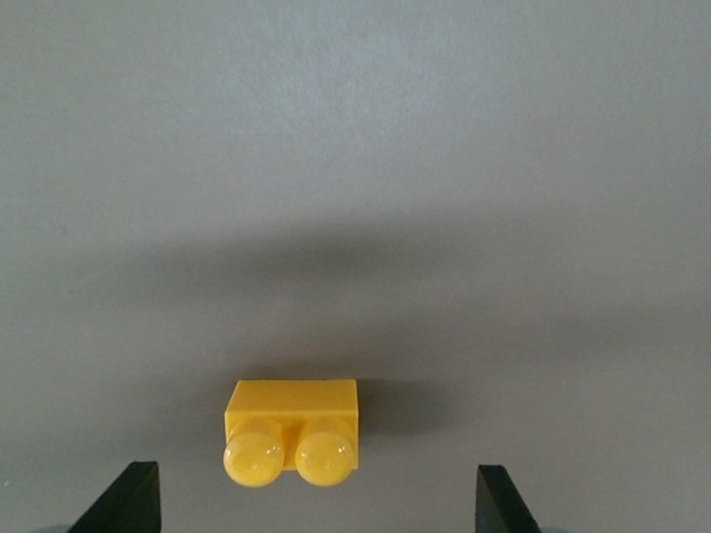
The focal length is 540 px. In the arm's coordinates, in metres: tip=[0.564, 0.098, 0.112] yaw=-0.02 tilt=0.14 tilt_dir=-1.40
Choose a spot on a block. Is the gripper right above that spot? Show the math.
Block: at (283, 424)
Spot straight below the gripper: (327, 341)
Gap right in the picture ~ -0.020 m
Gap up in the picture ~ -0.029 m
Picture right, in the arm's axes = (cos(yaw), sin(yaw)) = (cos(-0.02), sin(-0.02)) = (1.000, -0.020)
Picture up, in the arm's axes = (-sin(yaw), cos(yaw)) = (0.020, 1.000)
Move = gap right * picture right + gap up * picture up = -0.020 * (1.000, -0.020) + (-0.029) * (0.020, 1.000) = (-0.021, -0.029) m
Target = tip + move = (0.564, 0.098) + (-0.021, -0.029) = (0.543, 0.069) m
Distance to move = sqrt((-0.021)**2 + (-0.029)**2) = 0.036 m
Lined up (within 0.02 m)? 0.036 >= 0.02, so no
